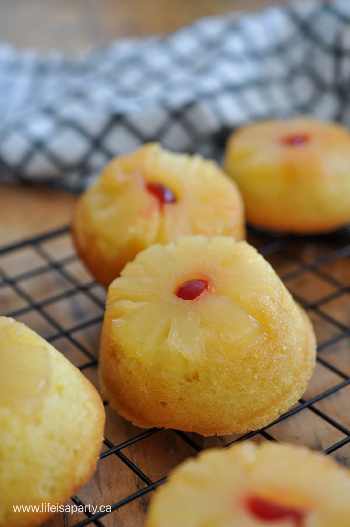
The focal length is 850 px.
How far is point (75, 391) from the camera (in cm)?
32.0
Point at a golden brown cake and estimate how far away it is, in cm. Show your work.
Position in the image: (204, 339)
Endpoints: (104, 322), (314, 358)
Apparent size = sqrt((314 - 104)**2 + (358 - 322)**2) = 213 px
Actual size ~ 8.5 cm
Depth = focal length * actual size / apparent size = 850 * 8.5 / 213 = 33.9 cm
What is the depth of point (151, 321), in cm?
33.7
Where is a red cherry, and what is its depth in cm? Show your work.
Position in the image: (192, 289)
Endpoints: (176, 295), (207, 282)
Apparent size = sqrt((207 - 176)**2 + (295 - 282)**2) = 34 px
Actual size ~ 1.3 cm
Depth = focal length * actual size / apparent size = 850 * 1.3 / 34 = 32.5 cm
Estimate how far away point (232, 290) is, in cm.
34.2
